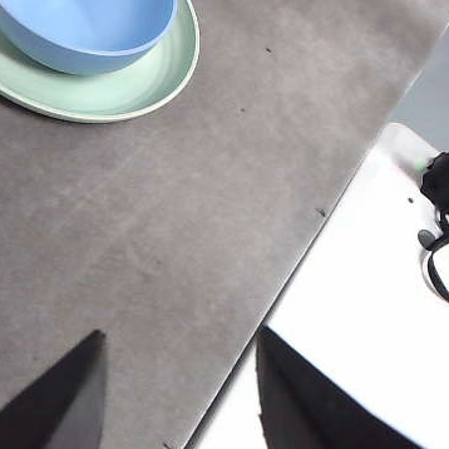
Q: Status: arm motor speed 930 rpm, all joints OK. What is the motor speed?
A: 930 rpm
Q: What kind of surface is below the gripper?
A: It is a flat, grey-brown surface with a straight edge, next to a white surface.
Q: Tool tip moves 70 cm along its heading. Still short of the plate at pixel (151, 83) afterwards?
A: No
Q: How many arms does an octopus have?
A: An octopus has eight arms.
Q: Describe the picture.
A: A wrist camera looks down past two dark gripper jaws at a grey-brown surface with dishes in the top left corner, and a white surface with a black object on the right.
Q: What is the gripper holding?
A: The gripper isn't holding anything; its jaws are open and empty.
